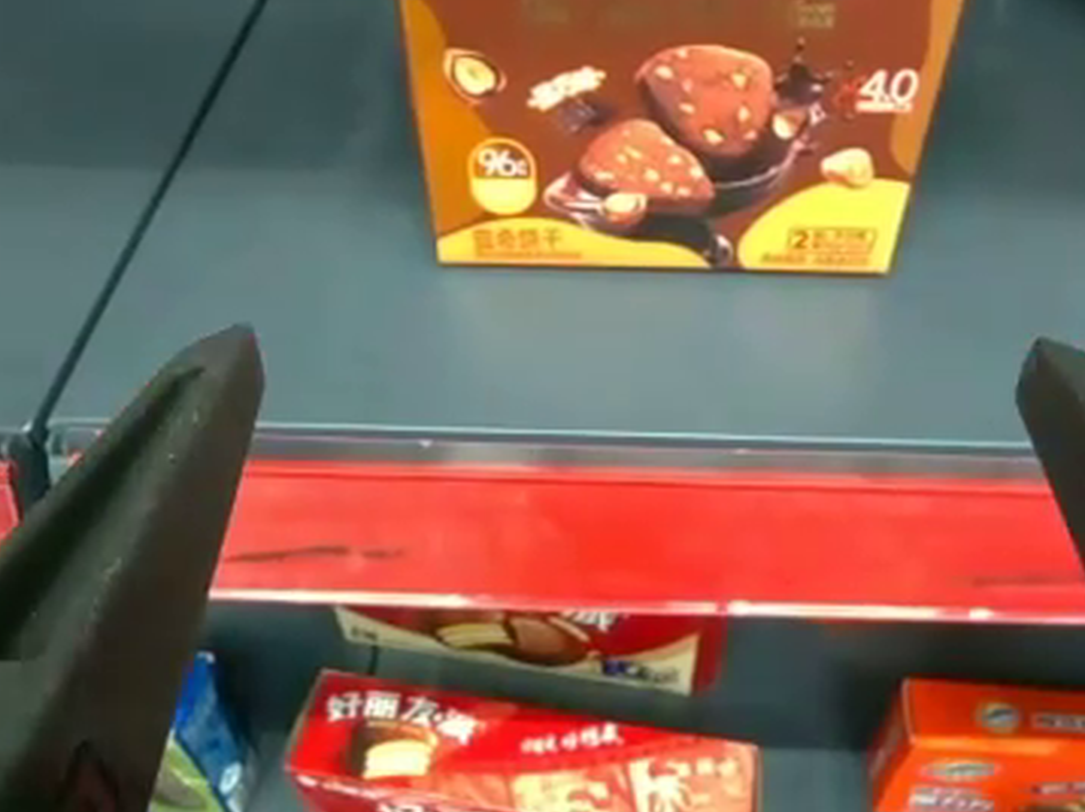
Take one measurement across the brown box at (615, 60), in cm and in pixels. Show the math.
Actual size ≈ 13.4 cm
Endpoints: (410, 60), (944, 60)
Apparent size = 944 - 410 = 534 px
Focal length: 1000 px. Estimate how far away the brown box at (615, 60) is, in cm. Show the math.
Distance = focal length * actual size / apparent size = 1000 * 13.4 / 534 = 25.1 cm
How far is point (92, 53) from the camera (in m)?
0.407
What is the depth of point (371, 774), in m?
0.520
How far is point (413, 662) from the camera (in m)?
0.664
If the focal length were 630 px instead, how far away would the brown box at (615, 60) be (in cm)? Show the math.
Distance = focal length * actual size / apparent size = 630 * 13.4 / 534 = 15.8 cm
